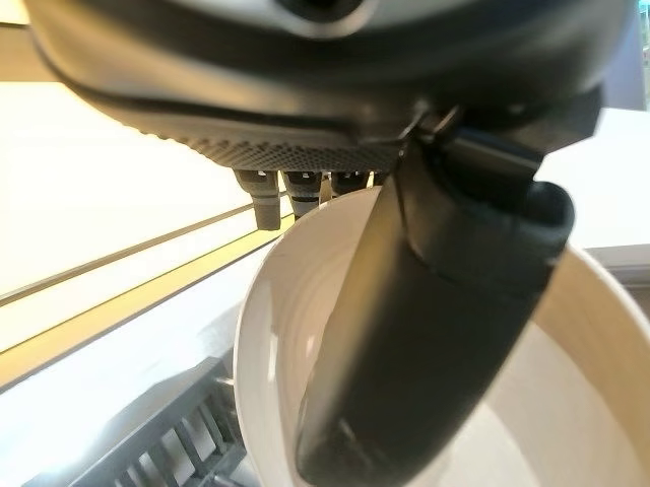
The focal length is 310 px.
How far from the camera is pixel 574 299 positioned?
0.103 meters

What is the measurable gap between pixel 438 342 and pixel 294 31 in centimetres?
5.7

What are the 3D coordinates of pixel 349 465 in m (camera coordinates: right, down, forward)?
(0.003, 0.057, 0.084)

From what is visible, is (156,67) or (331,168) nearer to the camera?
(156,67)

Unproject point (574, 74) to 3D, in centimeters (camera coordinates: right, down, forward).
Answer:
(3.5, -2.7, 4.5)

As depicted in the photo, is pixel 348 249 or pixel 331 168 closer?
pixel 331 168

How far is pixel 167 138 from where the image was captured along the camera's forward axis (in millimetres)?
63

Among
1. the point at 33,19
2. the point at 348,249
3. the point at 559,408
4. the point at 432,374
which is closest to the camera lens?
the point at 33,19

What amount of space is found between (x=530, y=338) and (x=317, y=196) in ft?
0.362

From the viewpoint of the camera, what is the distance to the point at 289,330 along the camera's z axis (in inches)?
6.88

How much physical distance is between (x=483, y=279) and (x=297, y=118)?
0.143 feet

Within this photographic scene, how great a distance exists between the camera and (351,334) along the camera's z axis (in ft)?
0.221

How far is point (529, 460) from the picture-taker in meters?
0.125

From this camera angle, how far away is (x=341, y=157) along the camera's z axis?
2.77 inches

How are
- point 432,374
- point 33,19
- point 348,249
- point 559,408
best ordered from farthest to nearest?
point 348,249 → point 559,408 → point 432,374 → point 33,19

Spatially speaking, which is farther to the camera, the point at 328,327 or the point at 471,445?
the point at 471,445

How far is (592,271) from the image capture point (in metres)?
0.096

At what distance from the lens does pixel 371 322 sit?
0.063 m

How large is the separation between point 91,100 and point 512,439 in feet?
0.573

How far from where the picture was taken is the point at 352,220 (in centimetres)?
15.3

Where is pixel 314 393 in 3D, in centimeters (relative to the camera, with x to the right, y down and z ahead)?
(-0.7, 3.9, 8.7)

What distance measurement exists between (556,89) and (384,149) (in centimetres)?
2.8
